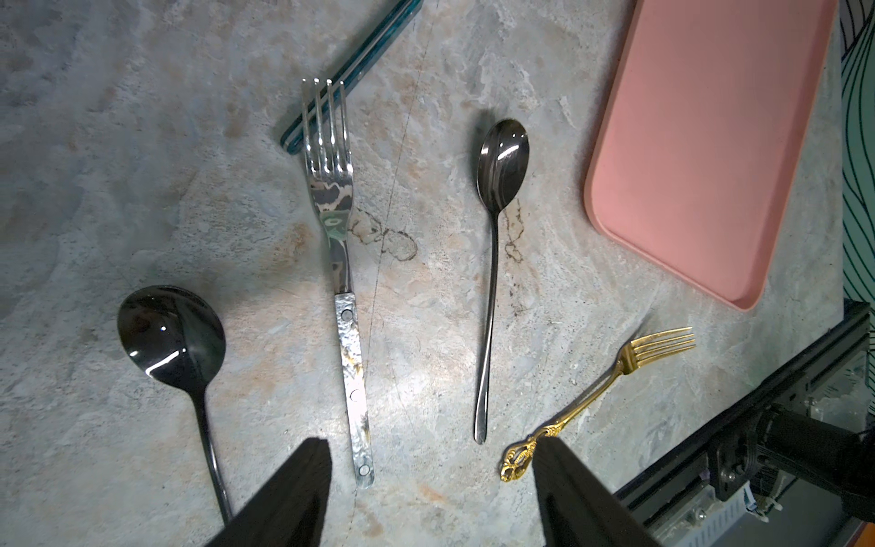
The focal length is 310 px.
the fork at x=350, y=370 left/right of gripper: left
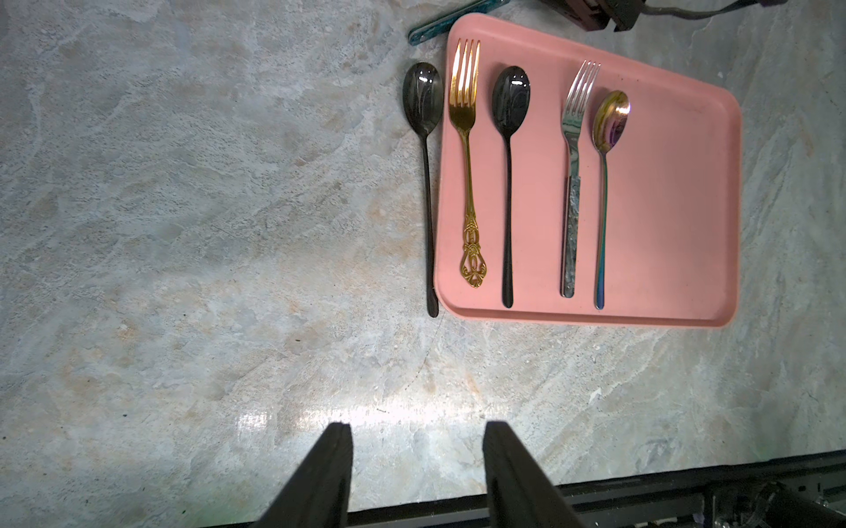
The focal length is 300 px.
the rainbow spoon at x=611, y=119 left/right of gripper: right
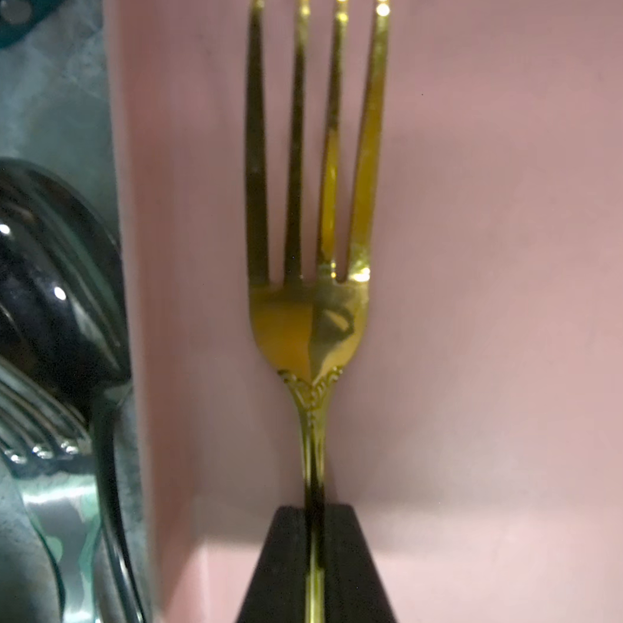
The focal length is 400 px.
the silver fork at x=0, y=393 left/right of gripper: left
